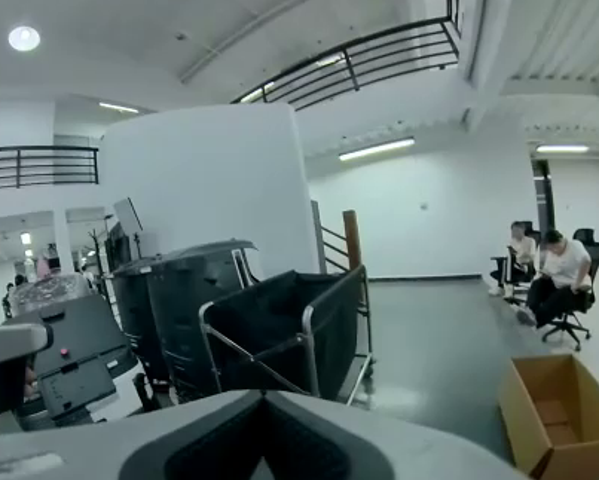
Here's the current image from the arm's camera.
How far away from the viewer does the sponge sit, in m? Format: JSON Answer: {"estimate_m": null}
